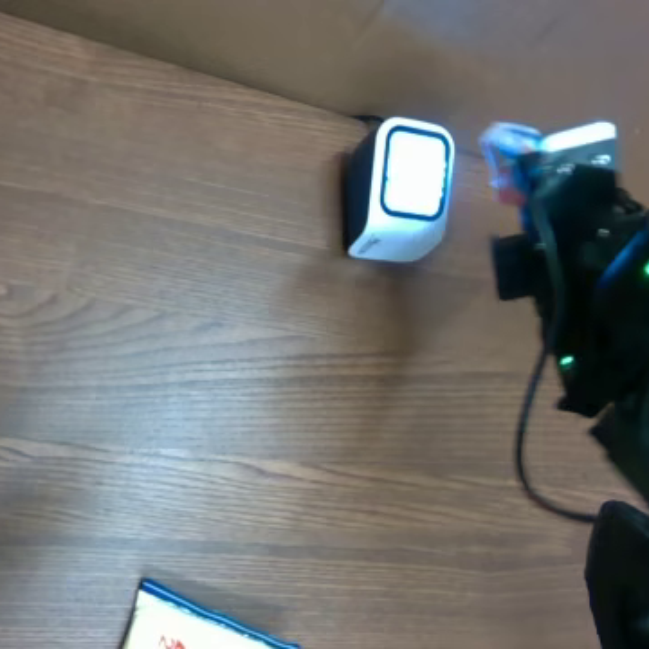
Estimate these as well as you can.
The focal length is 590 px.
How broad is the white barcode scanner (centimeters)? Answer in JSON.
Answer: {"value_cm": 10.2}
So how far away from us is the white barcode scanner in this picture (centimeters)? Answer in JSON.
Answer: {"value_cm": 55.5}
